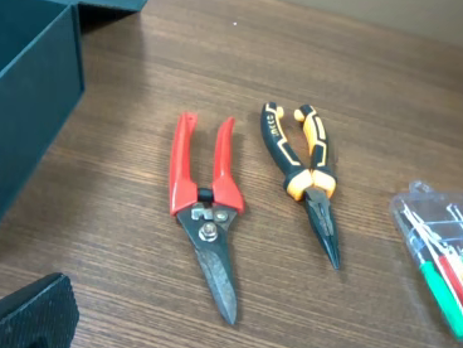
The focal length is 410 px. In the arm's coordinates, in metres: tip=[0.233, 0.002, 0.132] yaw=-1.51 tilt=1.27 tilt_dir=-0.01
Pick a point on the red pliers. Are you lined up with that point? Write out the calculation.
Red pliers: pixel (204, 208)
Spot straight below the gripper: below the picture
Error right in the picture ≈ -0.018 m
Error up in the picture ≈ 0.129 m
Picture right, in the arm's axes = (cos(yaw), sin(yaw)) = (cos(-1.51), sin(-1.51)) = (0.061, -0.998)
Picture up, in the arm's axes = (-sin(yaw), cos(yaw)) = (0.998, 0.061)
Move = error right · picture right + error up · picture up = -0.018 · (0.061, -0.998) + 0.129 · (0.998, 0.061) = (0.128, 0.026) m
New position = tip + move = (0.233, 0.002) + (0.128, 0.026) = (0.361, 0.028) m
Distance to move = √(0.128² + 0.026²) = 0.131 m
Lined up (within 0.02 m)? 0.131 ≥ 0.02, so no
